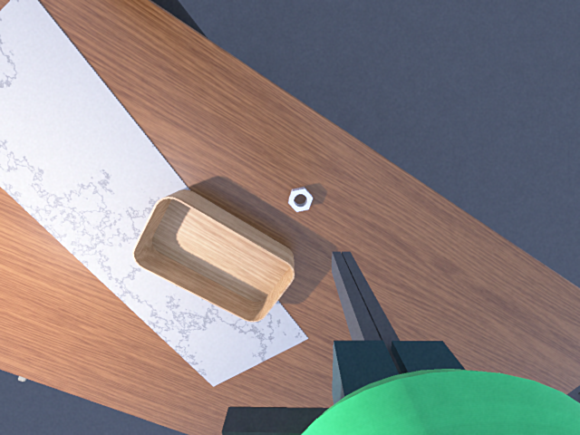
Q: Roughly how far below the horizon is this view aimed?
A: 72 deg
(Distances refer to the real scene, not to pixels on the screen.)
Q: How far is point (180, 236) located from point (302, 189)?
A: 21cm
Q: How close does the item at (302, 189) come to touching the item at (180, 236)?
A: 6cm
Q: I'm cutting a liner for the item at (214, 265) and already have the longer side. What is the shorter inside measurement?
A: 12cm
